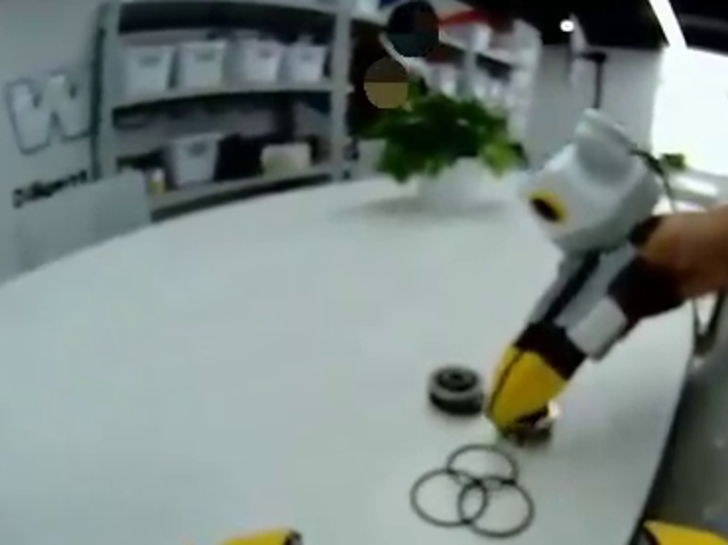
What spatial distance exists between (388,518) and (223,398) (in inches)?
6.95

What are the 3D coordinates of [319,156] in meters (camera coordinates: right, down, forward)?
(-0.365, -0.894, 3.157)

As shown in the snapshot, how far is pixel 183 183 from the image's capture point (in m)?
2.289

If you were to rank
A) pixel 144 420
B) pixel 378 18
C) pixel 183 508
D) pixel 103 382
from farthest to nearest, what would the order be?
pixel 378 18 > pixel 103 382 > pixel 144 420 > pixel 183 508

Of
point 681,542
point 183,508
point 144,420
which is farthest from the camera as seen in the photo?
point 144,420

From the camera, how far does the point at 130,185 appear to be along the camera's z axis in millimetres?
1137

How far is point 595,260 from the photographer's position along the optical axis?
24.7 centimetres

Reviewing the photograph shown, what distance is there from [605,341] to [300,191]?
1.220 meters

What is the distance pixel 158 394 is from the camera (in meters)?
0.326

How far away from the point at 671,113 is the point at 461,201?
181.87 inches

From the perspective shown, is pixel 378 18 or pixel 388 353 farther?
pixel 378 18

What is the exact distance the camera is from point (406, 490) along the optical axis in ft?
0.718

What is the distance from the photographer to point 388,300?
19.04 inches

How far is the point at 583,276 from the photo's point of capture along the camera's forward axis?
25.2cm

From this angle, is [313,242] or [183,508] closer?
[183,508]

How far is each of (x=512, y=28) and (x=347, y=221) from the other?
4.221 meters

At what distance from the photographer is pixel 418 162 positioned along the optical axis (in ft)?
3.047

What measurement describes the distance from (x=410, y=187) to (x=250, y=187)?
181.3 centimetres

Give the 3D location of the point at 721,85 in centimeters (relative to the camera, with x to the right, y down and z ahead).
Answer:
(382.6, -244.2, 318.3)

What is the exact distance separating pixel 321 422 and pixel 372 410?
3.9 centimetres

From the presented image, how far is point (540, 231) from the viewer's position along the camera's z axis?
2.589 ft

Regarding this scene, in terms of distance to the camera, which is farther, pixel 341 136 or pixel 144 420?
pixel 341 136

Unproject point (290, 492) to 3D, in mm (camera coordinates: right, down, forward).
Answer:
(-50, 127, 224)
